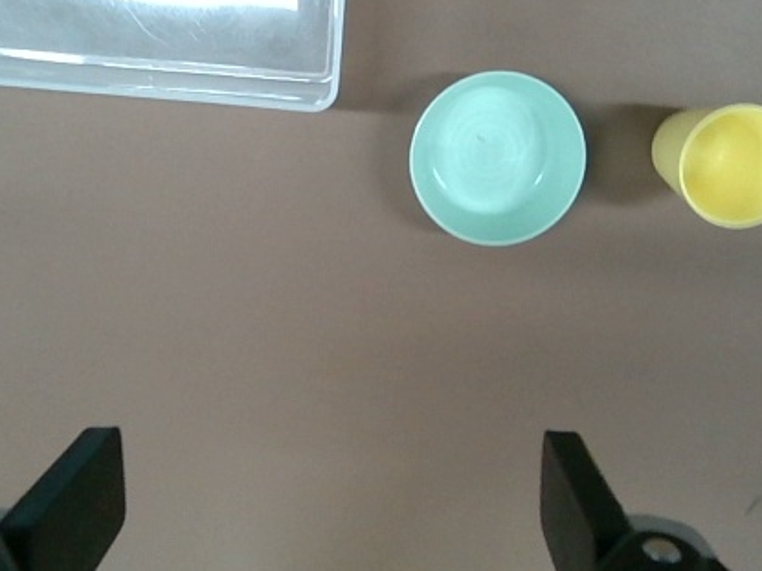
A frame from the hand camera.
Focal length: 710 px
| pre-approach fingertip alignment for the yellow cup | Right by 26.4 cm, up by 6.4 cm. |
